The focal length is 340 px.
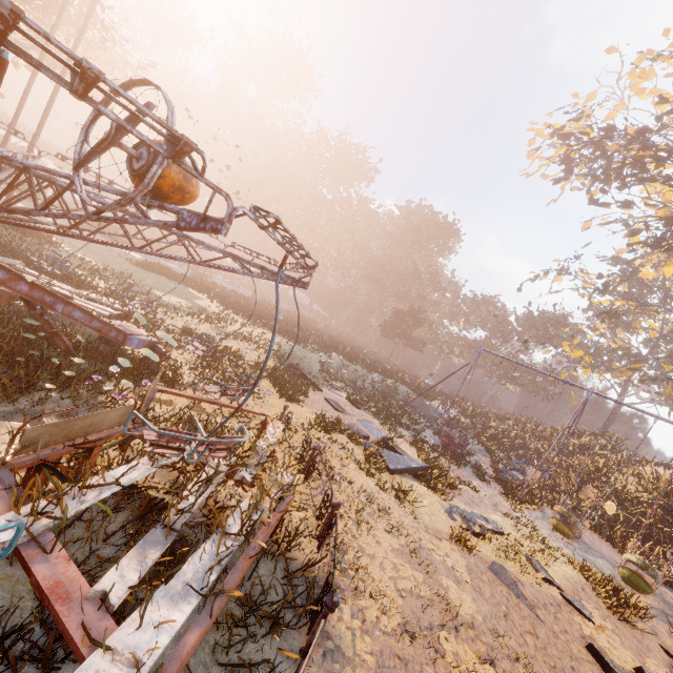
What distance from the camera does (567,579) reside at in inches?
388

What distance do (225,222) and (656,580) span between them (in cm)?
1712

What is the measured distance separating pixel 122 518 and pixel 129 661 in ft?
7.96

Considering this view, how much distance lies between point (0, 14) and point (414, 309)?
4733 cm

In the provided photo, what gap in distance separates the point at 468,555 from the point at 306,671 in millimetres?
6318

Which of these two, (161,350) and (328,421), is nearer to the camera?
(161,350)

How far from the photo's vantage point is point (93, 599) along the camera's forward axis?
264cm

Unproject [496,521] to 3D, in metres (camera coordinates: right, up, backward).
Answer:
(5.22, -6.01, -10.96)

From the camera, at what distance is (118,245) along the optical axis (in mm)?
4711

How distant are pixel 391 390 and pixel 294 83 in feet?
198

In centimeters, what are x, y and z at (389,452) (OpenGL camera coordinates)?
(195, -426, -1234)

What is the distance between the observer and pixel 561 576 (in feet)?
32.4

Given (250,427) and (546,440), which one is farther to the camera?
(546,440)

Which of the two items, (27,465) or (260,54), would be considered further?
(260,54)

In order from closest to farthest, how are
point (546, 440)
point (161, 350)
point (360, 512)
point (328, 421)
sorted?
point (360, 512) < point (161, 350) < point (328, 421) < point (546, 440)

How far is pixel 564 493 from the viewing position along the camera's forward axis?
18812 mm

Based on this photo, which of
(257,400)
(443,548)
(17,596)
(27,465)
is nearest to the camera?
(17,596)

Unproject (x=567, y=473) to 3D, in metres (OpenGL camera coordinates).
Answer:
(15.38, -9.14, -22.42)

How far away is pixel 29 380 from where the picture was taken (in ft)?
19.3

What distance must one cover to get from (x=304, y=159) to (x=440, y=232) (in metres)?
30.4

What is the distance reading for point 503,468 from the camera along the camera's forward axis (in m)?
17.5

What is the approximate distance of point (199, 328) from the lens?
16.0 m

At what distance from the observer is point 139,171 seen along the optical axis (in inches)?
103
